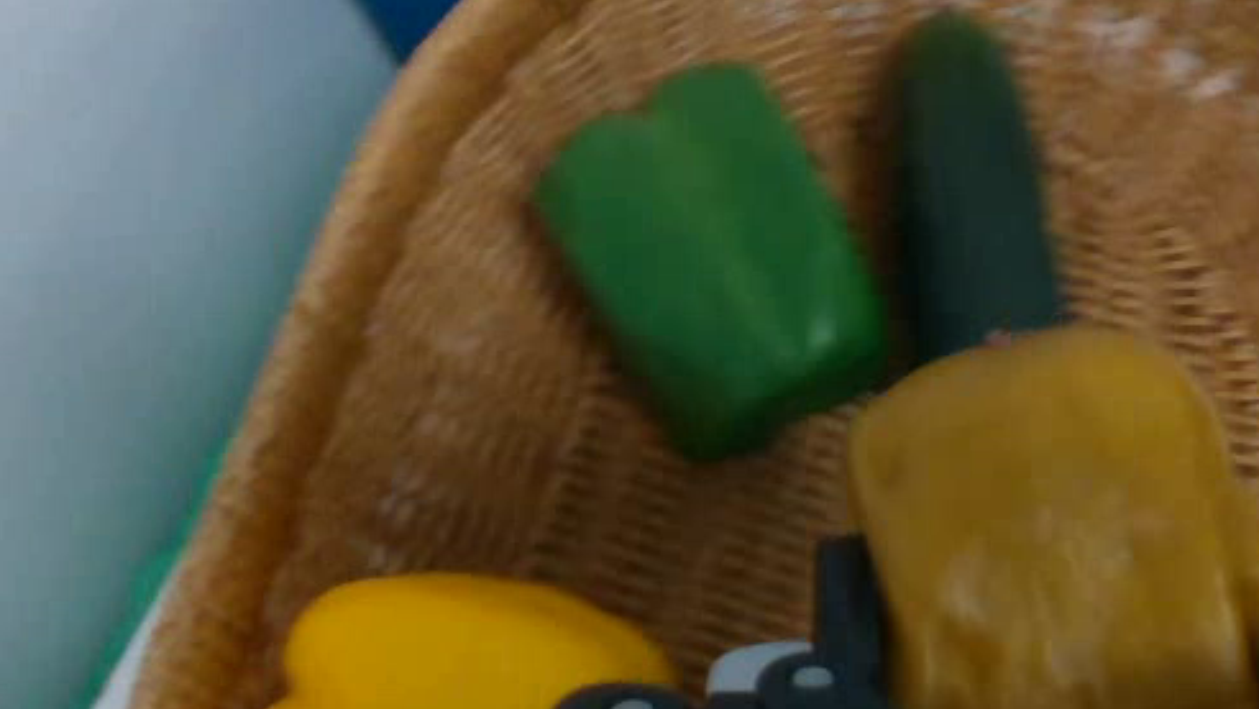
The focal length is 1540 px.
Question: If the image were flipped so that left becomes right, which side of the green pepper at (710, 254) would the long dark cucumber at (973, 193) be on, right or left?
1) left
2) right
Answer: 1

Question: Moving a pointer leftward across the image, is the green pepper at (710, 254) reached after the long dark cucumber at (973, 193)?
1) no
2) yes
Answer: 2

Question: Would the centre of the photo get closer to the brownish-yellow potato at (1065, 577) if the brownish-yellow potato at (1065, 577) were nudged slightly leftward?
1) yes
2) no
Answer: 1

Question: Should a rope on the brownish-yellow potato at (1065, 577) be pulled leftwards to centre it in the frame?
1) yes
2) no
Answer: 1

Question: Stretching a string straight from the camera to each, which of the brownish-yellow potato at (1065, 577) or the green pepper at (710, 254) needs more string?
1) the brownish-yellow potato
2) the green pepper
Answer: 2

